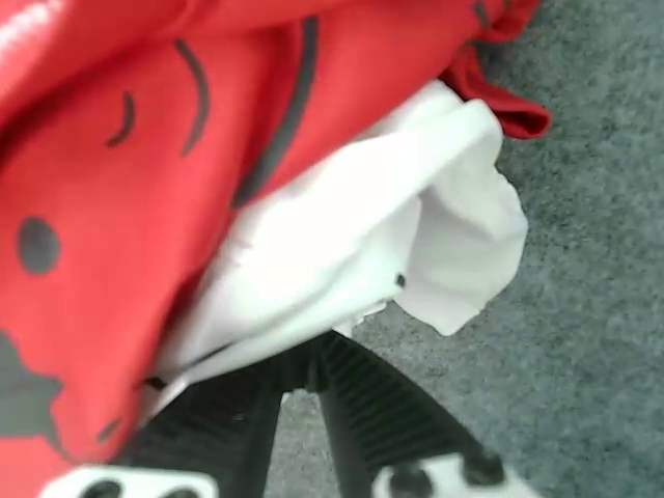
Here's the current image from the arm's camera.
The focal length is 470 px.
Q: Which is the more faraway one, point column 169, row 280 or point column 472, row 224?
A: point column 472, row 224
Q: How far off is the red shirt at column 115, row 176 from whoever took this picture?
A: 7.5 centimetres
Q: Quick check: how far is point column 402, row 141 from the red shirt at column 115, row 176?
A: 4.9 centimetres
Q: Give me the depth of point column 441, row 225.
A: 11.7 centimetres
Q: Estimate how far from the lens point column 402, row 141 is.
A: 8.6 centimetres
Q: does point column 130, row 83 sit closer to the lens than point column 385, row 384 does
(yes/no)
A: yes
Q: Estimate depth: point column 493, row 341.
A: 19.7 centimetres
